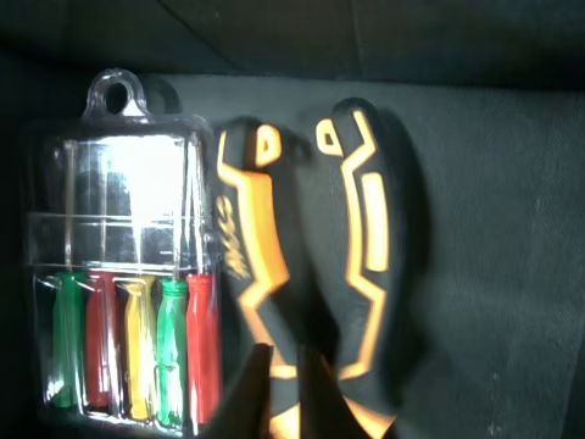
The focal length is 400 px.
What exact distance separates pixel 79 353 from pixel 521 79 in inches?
6.56

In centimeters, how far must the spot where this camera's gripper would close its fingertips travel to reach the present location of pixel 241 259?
3.5

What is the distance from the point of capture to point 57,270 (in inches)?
5.42

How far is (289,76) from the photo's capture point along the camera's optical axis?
12.4cm

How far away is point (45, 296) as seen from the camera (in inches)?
5.43

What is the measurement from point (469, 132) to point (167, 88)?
10.3 cm

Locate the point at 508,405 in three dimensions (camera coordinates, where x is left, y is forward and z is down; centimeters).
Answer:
(-7.0, 12.9, 6.0)

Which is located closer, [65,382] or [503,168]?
[503,168]

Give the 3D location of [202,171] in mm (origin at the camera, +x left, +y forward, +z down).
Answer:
(30, 132, -16)

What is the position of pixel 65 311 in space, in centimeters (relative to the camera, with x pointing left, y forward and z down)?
(8.1, 13.9, 3.3)

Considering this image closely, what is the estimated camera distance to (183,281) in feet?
0.439

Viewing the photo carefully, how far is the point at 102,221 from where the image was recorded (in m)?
0.137

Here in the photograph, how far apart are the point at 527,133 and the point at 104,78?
137mm

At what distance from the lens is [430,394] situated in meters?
0.134

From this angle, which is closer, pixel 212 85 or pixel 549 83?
pixel 549 83

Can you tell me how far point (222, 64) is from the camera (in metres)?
0.115

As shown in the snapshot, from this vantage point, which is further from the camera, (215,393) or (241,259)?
(215,393)

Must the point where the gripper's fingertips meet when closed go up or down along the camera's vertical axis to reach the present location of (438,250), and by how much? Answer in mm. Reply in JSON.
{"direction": "up", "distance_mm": 24}

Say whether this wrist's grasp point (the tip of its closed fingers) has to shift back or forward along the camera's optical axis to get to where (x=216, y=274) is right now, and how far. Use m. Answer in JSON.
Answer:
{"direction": "forward", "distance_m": 0.040}

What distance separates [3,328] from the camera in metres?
0.128

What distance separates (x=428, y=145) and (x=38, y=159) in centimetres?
13.0

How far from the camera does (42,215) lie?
13.5cm

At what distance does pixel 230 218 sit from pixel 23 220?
0.246 feet

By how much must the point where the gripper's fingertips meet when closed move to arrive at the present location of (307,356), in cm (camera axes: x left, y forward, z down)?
(-0.5, -1.2, -0.6)

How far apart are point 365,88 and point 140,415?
137 mm
